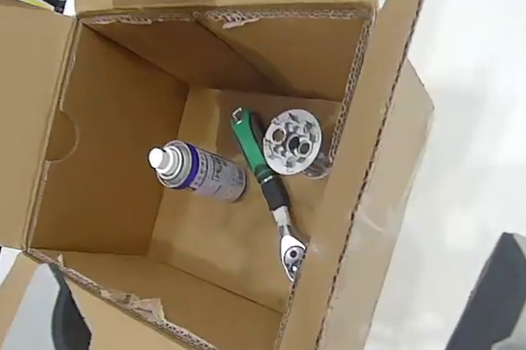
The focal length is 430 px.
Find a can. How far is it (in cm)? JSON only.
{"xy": [200, 171], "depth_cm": 39.6}
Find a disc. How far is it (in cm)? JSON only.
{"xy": [295, 141], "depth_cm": 38.4}
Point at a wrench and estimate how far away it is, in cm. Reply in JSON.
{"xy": [268, 190], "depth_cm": 42.3}
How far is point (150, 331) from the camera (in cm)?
29.8
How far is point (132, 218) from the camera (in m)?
0.501
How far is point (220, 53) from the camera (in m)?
0.379
